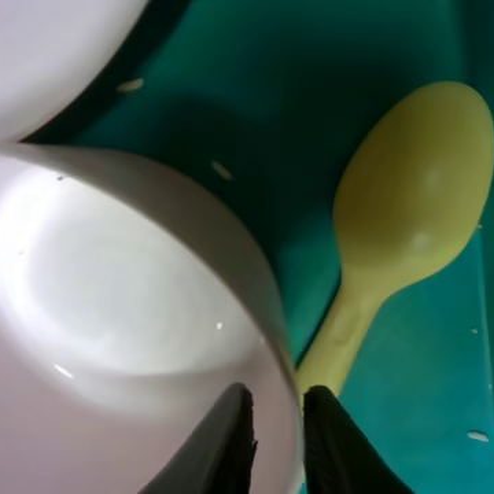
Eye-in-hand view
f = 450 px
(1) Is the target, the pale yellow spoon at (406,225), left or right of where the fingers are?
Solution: right
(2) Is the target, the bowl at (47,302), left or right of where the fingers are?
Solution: left
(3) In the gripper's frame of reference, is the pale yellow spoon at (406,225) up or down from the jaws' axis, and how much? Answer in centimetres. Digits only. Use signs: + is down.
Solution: -3.1
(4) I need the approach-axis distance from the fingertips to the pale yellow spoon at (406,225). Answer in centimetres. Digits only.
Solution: 2.7
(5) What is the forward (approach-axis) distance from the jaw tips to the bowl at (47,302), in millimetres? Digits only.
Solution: 40
